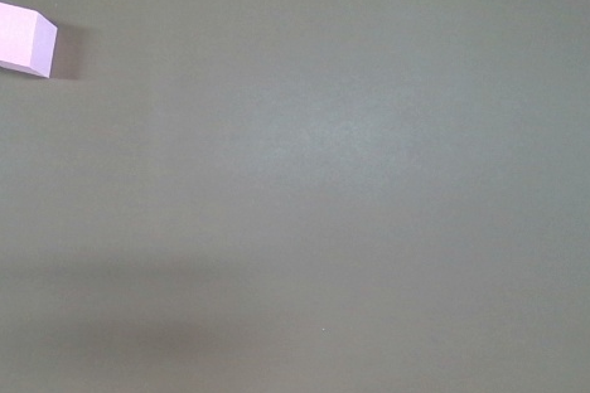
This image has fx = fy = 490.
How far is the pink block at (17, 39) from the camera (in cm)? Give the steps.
Actual size ≈ 6.8 cm
Edge pixels: (11, 68), (25, 7)
Size in pixels = √((25 − 11)² + (68 − 7)²) = 63 px
Depth = focal length × actual size / size in pixels = 490 × 6.8 / 63 = 52.9 cm
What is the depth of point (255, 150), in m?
0.629
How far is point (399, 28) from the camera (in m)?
0.603
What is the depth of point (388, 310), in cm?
66.3
